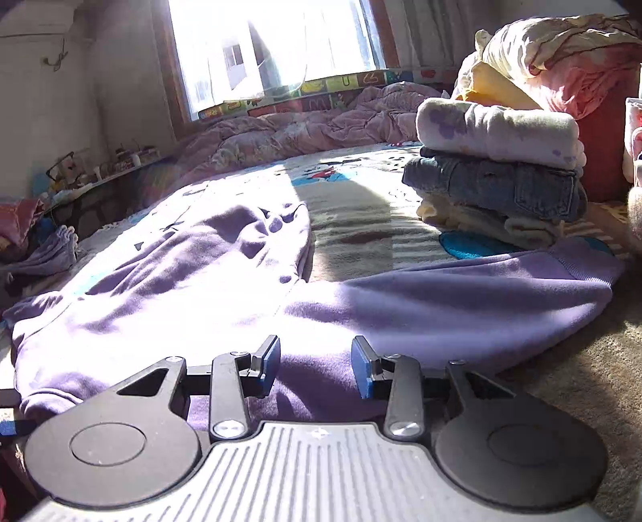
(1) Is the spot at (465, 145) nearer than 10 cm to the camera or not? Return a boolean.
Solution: false
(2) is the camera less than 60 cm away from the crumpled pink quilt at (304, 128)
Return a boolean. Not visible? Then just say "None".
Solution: false
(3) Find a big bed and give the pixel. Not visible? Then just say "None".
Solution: (361, 209)
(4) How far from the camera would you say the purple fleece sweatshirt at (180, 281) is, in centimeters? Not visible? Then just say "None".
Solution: ~29.6 cm
